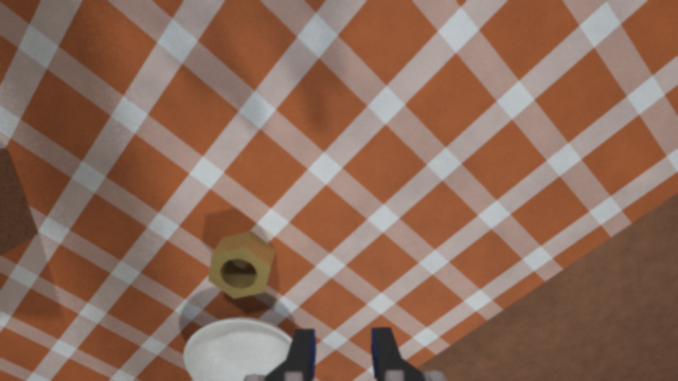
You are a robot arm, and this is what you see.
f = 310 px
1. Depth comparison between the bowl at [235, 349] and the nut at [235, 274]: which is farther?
bowl
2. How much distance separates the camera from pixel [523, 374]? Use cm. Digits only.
158.1
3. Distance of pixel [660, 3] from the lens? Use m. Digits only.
0.164
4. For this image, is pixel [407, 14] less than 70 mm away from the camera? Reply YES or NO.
NO
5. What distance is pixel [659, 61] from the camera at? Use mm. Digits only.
175
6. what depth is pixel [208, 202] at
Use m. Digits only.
0.208
